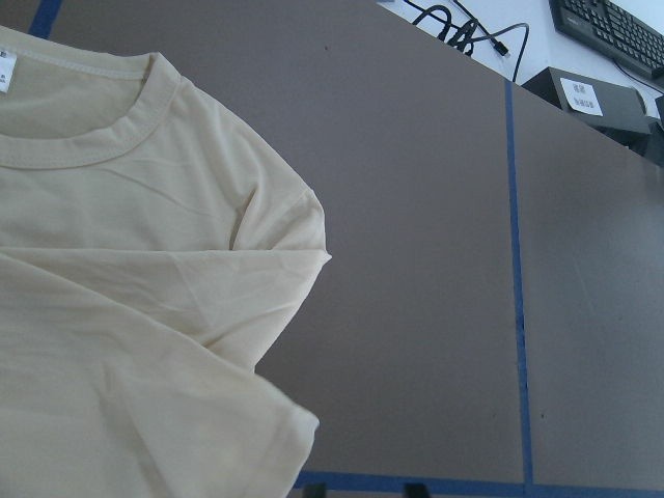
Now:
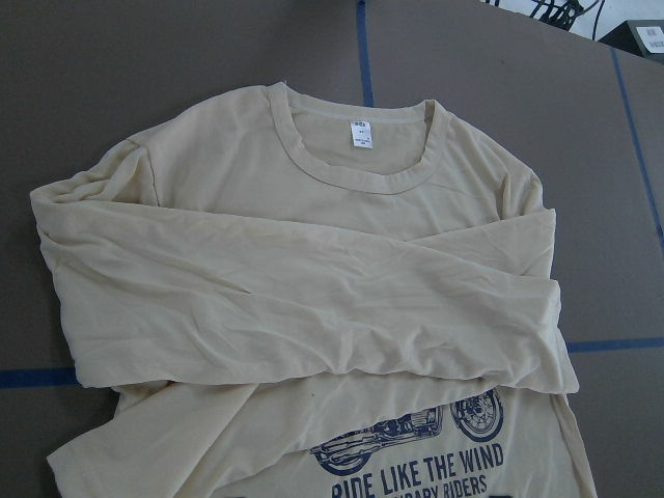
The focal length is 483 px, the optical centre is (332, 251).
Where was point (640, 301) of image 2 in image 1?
[459, 418]
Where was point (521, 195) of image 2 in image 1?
[277, 222]
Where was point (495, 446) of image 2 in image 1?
out of view
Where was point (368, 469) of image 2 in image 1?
out of view
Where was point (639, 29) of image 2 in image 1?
[564, 81]
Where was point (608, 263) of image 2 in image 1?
[417, 351]
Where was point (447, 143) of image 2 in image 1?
[169, 121]
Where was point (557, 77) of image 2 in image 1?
[410, 90]
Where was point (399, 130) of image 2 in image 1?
[80, 81]
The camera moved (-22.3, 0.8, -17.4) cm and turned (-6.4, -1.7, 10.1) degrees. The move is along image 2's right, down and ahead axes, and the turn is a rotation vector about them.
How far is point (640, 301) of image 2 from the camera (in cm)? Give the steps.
Match in image 1: (459, 418)
Lens distortion: small
Without the rotation = (459, 418) rotated by (6.4, 1.7, -10.1) degrees = (493, 336)
Shift in x = 493 - 640 = -147 px
Pixels from centre = 493 - 332 = 161 px
Depth = (focal length * move right - pixels from centre * move ahead) / shift = (483 * (-22.3) - 161 * (-17.4)) / (-147) = (-10770.9 - (-2801.4)) / (-147) = -7969.5 / (-147) = 54.2 cm
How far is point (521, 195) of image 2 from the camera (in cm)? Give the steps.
Match in image 1: (277, 222)
Lens distortion: small
Without the rotation = (277, 222) rotated by (6.4, 1.7, -10.1) degrees = (282, 177)
Shift in x = 282 - 521 = -239 px
Pixels from centre = 282 - 332 = -50 px
Depth = (focal length * move right - pixels from centre * move ahead) / shift = (483 * (-22.3) - (-50) * (-17.4)) / (-239) = (-10770.9 - 870) / (-239) = -11640.9 / (-239) = 48.7 cm
